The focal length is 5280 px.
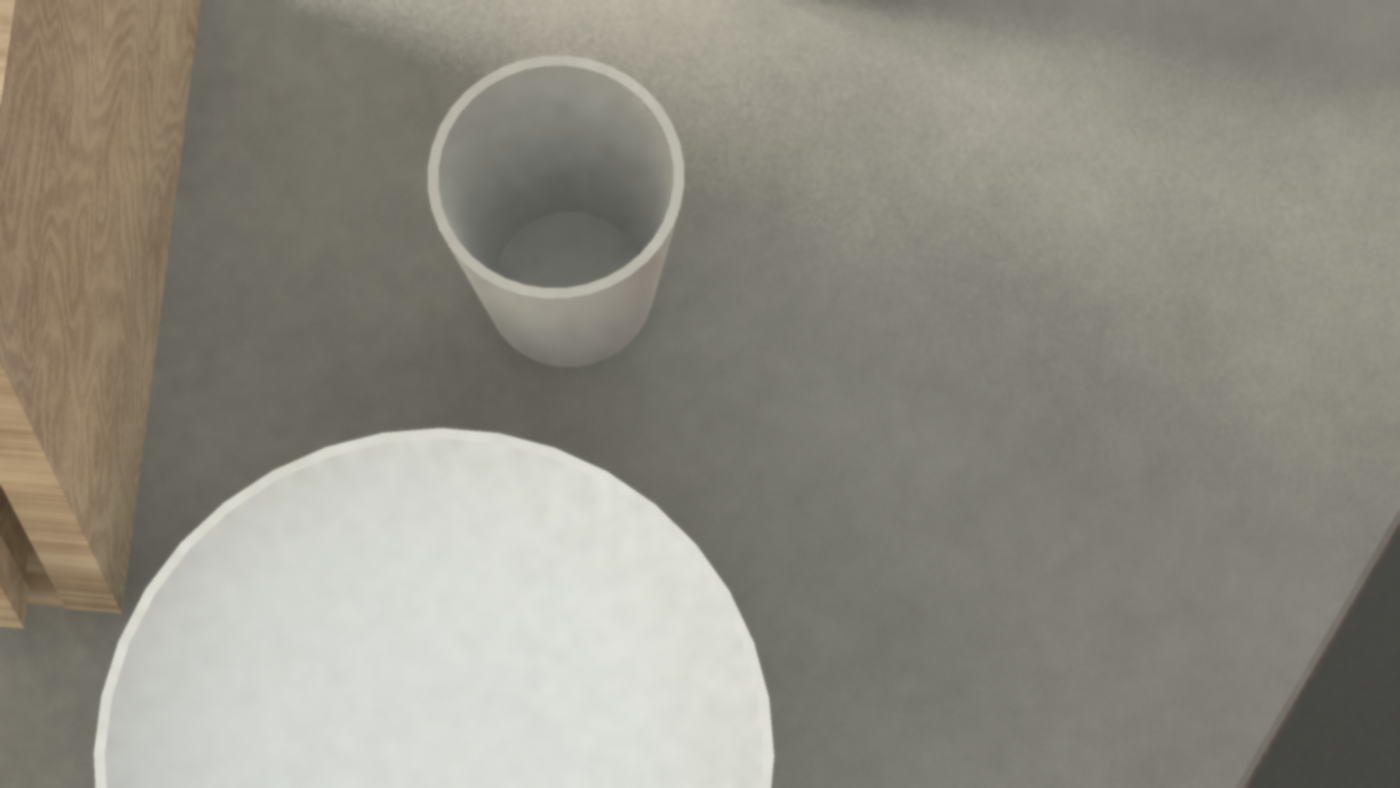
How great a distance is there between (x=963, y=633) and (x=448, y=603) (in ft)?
0.501

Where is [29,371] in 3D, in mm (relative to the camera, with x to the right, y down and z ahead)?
(-174, -6, 1370)

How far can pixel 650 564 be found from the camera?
1.524 meters

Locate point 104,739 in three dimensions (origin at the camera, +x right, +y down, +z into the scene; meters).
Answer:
(-0.167, 0.097, 1.485)

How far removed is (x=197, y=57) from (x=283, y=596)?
18.3 cm

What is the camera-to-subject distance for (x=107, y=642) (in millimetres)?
1567

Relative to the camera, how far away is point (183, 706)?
1528mm

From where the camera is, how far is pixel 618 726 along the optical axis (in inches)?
60.97

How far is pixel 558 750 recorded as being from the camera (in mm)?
1552

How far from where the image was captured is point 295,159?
5.282 ft

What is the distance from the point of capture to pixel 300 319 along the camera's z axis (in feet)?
5.234

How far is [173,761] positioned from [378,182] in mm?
197

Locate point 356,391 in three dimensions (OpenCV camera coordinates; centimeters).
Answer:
(-10.3, -0.1, 158.9)

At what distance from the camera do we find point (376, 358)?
1591mm

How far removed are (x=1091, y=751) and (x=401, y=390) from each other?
0.766 feet

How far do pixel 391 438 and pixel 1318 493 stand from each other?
11.06 inches

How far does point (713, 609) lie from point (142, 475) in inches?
7.48

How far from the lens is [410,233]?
1.603m

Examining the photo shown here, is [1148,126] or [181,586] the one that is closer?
[181,586]
